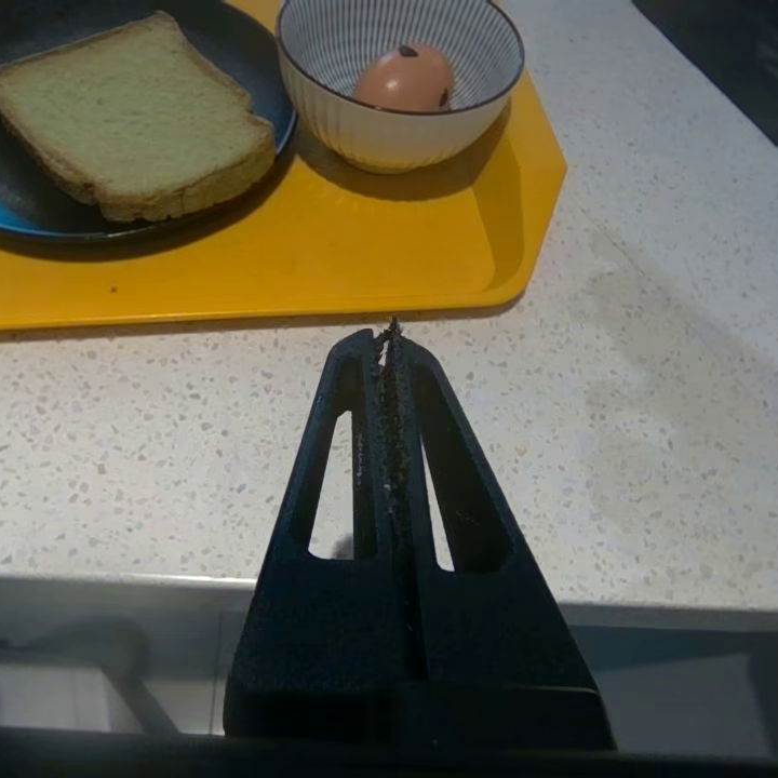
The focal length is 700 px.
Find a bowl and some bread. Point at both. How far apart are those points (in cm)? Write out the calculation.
Bowl: pixel (335, 34), depth ≈ 35.2 cm
Bread: pixel (143, 133), depth ≈ 31.0 cm
Difference in the image plane ≈ 11.0 cm
Depth difference = 35.2 - 31.0 = 4.2 cm
Total distance = √(difference in the image plane² + depth difference²) = √(11.0² + 4.2²) = 11.8 cm
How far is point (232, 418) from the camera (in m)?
0.29
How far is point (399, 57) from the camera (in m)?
0.33
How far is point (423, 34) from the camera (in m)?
0.36
